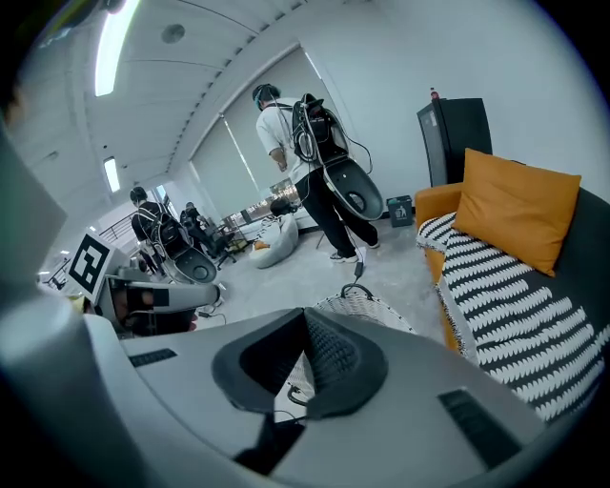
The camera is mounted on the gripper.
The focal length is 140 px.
is the basket located at column 368, row 305 more distant from the lens than the spot at column 245, row 211
Nope
I need to know which of the spot at column 233, row 294 and the spot at column 254, row 218 is farther from the camera.
The spot at column 254, row 218
Work out how far the spot at column 400, row 167 is from the camera's viewpoint. In metres, please. Round it.
1.2m
Given 4m, is the spot at column 289, row 265 nearer the camera than that?
Yep
